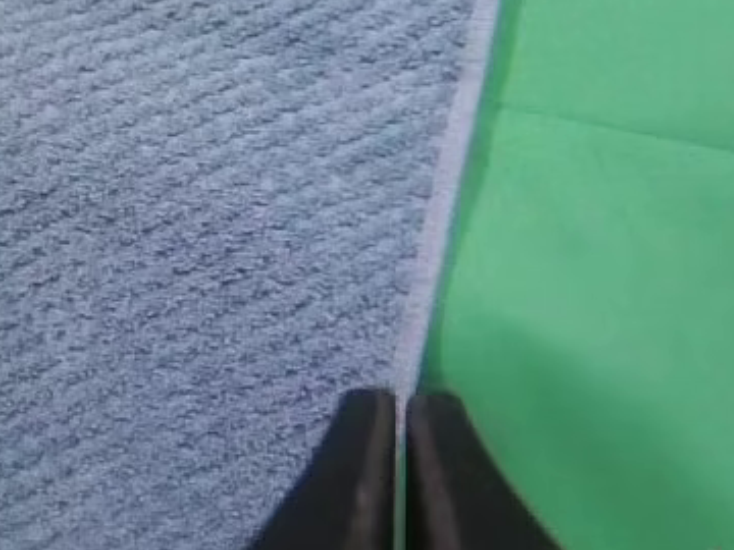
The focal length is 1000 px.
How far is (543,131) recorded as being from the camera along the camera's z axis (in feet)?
0.90

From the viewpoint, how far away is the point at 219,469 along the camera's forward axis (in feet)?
0.89

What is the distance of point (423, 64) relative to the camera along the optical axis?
27.3 cm

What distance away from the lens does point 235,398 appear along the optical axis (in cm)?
27.1

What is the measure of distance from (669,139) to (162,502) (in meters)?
0.17

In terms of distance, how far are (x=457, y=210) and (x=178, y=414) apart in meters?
0.09

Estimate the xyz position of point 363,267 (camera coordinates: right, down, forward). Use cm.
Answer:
(-0.1, -0.2, 26.9)

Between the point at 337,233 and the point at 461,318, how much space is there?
4.1cm

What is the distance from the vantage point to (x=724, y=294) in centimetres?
26.4

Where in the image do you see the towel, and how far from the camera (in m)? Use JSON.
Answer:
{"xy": [92, 119], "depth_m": 0.274}

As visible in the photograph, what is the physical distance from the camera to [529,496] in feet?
0.88

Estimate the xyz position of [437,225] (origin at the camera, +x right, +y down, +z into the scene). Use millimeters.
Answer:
(19, -14, 272)

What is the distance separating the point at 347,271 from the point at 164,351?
0.05m

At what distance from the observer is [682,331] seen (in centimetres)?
26.5

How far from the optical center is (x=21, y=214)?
0.27 meters
